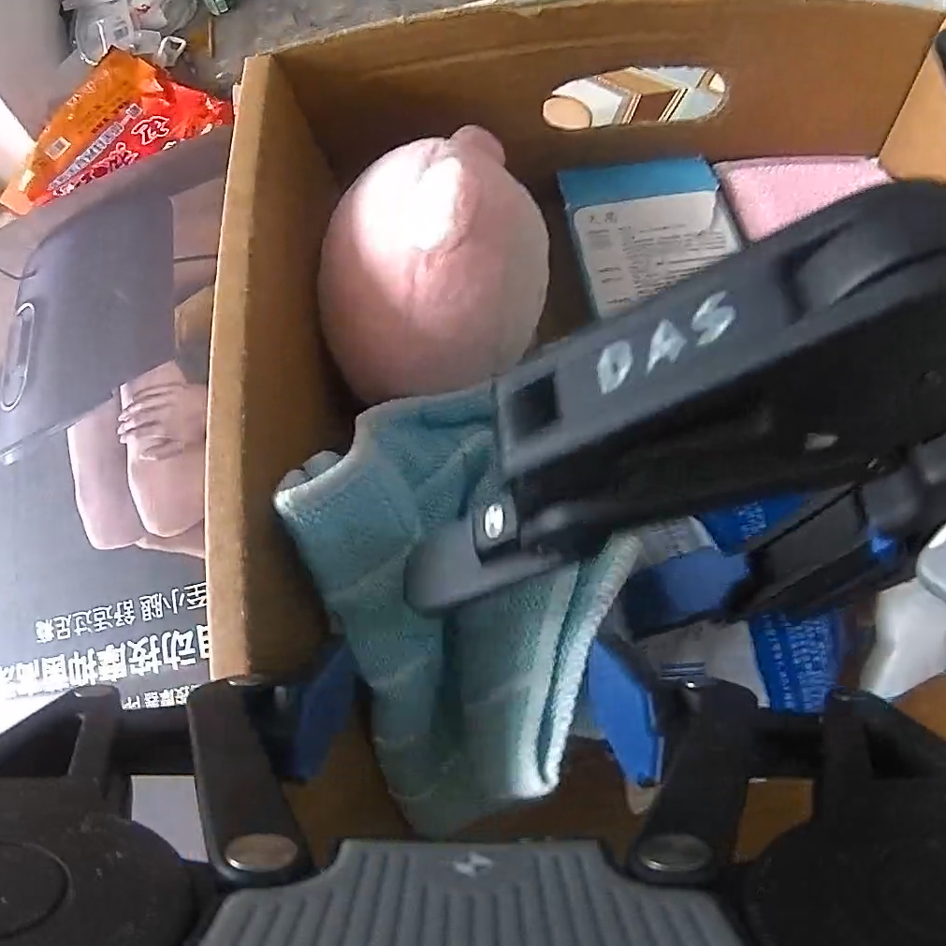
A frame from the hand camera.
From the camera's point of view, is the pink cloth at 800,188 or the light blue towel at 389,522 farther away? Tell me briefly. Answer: The pink cloth is the farther one.
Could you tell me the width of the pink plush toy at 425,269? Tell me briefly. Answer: Around 3.1 inches, I'd say.
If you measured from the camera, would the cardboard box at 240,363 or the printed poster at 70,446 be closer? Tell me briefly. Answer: The cardboard box, it seems.
